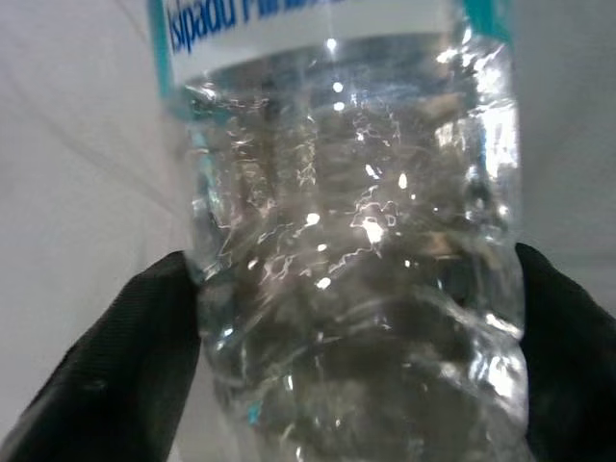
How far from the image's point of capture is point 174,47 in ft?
0.21

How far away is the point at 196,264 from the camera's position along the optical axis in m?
0.09

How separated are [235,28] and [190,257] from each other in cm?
4.9

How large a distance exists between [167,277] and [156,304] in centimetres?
1.1

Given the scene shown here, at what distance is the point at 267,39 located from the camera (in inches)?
2.59

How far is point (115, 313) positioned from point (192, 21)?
52 millimetres

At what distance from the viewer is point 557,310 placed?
2.68 inches

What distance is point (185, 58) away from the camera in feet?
0.21

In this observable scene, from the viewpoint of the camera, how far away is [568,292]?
7.0cm

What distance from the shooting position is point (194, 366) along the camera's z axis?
3.30 inches

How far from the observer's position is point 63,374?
6.2 cm

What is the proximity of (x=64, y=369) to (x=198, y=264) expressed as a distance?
0.104 feet

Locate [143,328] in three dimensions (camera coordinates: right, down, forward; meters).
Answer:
(-0.028, 0.016, 0.065)

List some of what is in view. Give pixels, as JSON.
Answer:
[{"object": "bottle", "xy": [350, 240]}]

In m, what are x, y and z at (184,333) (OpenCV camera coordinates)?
(-0.026, 0.021, 0.079)
